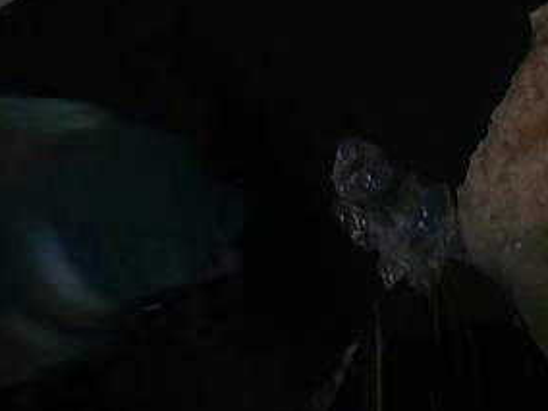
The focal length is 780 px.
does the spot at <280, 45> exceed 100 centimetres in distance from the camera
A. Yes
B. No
B

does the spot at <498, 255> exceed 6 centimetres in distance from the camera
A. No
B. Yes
B

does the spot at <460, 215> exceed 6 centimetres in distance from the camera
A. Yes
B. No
A

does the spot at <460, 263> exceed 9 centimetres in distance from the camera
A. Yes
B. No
A

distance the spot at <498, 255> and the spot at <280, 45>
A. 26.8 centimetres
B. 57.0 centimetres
B

